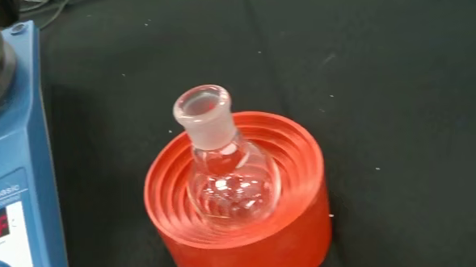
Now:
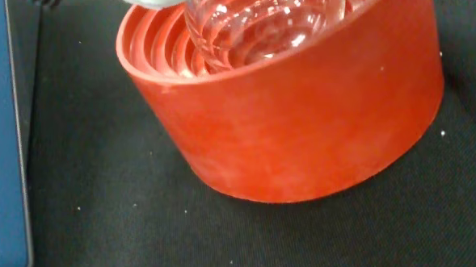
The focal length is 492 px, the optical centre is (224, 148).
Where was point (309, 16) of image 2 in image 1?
[260, 194]
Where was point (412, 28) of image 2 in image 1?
[312, 224]
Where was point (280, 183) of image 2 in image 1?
out of view
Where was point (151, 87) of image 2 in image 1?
[168, 238]
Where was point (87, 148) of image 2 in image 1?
[103, 233]
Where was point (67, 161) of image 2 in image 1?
[89, 242]
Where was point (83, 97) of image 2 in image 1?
[98, 187]
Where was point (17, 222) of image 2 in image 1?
out of view
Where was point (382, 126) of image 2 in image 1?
out of view
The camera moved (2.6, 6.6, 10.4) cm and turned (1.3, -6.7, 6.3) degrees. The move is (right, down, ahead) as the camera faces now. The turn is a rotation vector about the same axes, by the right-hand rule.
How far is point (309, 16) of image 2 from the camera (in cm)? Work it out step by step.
Match in image 1: (260, 194)
Lens distortion: small
Without the rotation = (260, 194) rotated by (-1.3, 6.7, -6.3) degrees = (324, 199)
Parallax in y = 199 − 16 = 183 px
Pixels from centre = 199 − 148 = 51 px
Depth = (focal length × move down − pixels from centre × move ahead) ÷ parallax = (492 × 6.6 − 51 × 10.4) ÷ 183 = (3247.2 − 530.4) ÷ 183 = 2716.8 ÷ 183 = 14.8 cm
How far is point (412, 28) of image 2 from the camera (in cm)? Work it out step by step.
Match in image 1: (312, 224)
Lens distortion: small
Without the rotation = (312, 224) rotated by (-1.3, 6.7, -6.3) degrees = (382, 224)
Parallax in y = 224 − 28 = 196 px
Pixels from centre = 224 − 148 = 76 px
Depth = (focal length × move down − pixels from centre × move ahead) ÷ parallax = (492 × 6.6 − 76 × 10.4) ÷ 196 = (3247.2 − 790.4) ÷ 196 = 2456.8 ÷ 196 = 12.5 cm
